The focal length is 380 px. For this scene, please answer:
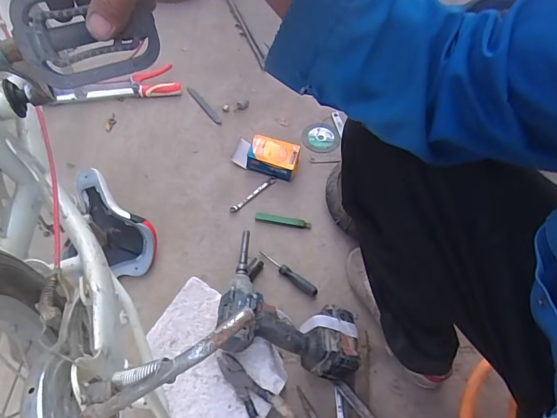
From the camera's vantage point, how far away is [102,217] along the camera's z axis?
28.48 inches

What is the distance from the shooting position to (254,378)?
0.606m

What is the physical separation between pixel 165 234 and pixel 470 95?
0.668 m

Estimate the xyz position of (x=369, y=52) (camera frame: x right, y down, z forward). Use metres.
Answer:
(0.071, -0.124, 0.300)

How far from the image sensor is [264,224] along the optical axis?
833mm

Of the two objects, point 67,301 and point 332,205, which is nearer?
point 67,301

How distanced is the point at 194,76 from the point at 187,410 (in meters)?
0.848

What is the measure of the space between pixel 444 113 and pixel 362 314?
0.513 m

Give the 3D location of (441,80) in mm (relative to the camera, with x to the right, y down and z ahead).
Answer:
(132, -105, 311)

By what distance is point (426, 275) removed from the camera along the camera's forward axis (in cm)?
47.6

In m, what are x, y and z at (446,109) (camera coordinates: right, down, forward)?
(0.141, -0.084, 0.324)

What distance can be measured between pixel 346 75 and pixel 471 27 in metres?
0.100

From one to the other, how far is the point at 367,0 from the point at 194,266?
0.645m

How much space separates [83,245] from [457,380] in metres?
0.679

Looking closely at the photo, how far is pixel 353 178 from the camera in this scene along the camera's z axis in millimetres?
431

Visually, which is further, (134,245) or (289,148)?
(289,148)

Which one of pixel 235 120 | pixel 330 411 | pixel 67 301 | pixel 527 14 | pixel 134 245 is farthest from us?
pixel 235 120

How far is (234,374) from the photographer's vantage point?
0.605 meters

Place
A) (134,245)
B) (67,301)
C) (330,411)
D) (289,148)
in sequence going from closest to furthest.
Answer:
(67,301) → (330,411) → (134,245) → (289,148)

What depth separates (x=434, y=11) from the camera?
29.9cm

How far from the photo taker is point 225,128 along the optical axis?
986 mm

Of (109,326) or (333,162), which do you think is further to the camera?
(333,162)

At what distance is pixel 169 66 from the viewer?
3.657 ft
